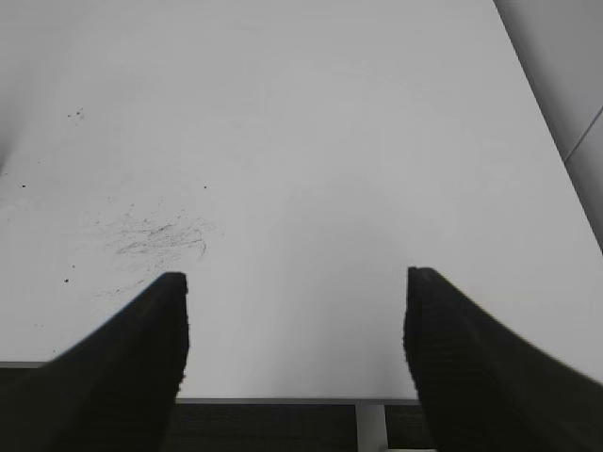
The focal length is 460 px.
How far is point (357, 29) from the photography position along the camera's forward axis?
592mm

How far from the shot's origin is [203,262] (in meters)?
0.391

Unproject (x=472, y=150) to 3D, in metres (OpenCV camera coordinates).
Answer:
(0.172, -0.059, 0.472)

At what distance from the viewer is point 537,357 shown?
8.0cm

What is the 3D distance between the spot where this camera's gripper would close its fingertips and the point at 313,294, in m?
0.258

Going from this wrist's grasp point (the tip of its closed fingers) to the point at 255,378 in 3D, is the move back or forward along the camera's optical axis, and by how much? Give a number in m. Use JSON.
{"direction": "forward", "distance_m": 0.216}

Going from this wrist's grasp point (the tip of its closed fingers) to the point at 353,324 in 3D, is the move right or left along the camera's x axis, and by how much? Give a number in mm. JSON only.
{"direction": "right", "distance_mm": 40}

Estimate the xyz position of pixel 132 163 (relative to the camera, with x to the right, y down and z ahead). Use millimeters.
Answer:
(-168, -44, 455)

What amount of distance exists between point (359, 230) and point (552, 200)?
0.612 feet

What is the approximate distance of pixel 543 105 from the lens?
0.566 m

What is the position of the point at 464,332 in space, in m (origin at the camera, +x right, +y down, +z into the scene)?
(0.030, 0.023, 0.087)

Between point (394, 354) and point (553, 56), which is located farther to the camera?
point (553, 56)

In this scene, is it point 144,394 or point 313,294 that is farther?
point 313,294

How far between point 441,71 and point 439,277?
486 mm

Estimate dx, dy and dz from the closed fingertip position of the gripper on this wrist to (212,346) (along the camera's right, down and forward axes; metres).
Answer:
(-0.068, 0.078, 0.229)

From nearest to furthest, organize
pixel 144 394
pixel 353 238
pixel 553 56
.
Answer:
pixel 144 394
pixel 353 238
pixel 553 56

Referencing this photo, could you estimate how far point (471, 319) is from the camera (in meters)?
0.091

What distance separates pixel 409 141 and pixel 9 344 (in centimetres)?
39.2

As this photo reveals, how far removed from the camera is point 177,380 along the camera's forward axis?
0.110 m

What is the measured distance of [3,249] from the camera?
0.396m

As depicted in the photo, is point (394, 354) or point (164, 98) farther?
point (164, 98)

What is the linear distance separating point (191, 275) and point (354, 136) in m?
0.219

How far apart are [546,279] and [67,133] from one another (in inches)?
18.60

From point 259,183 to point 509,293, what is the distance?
23.8cm

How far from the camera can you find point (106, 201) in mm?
427

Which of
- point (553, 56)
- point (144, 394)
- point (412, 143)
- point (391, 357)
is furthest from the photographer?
point (553, 56)

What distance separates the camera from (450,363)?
0.092 meters
